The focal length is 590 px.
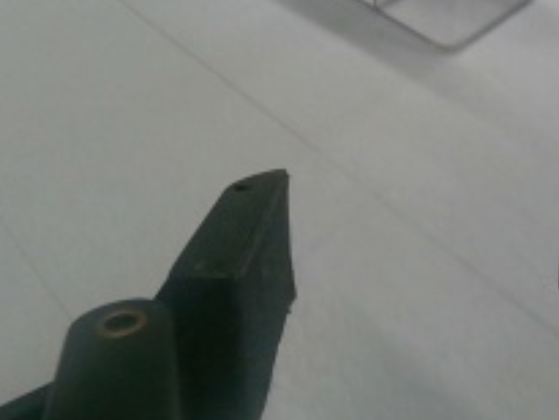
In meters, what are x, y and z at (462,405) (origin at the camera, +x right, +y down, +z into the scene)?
(0.047, 0.050, 0.149)

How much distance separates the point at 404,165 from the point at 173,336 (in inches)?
5.68

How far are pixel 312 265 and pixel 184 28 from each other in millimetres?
135

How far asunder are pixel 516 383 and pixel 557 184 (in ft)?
0.229

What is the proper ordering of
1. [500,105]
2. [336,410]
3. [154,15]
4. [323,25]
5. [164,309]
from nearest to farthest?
[164,309], [336,410], [500,105], [323,25], [154,15]

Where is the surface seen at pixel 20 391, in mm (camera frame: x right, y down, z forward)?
(-68, 48, 174)

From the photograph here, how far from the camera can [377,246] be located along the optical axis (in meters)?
0.181

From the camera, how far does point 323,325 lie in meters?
0.169

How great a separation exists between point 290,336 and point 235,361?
9.5 centimetres

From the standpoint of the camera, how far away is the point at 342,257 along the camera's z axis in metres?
0.181

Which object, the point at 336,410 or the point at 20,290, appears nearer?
the point at 336,410

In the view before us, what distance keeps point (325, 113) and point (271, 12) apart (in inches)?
2.71

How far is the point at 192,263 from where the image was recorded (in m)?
0.076

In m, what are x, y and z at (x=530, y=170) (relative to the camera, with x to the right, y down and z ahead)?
(0.084, -0.013, 0.188)

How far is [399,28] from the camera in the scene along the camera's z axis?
241 mm

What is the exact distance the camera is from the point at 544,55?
0.219m

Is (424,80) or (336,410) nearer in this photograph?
(336,410)

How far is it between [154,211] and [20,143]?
0.065 meters

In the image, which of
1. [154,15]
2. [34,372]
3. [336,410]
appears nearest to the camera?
[336,410]

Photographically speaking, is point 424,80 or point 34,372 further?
point 424,80

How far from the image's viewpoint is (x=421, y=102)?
214mm

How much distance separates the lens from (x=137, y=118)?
231mm

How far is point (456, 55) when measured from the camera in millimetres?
226
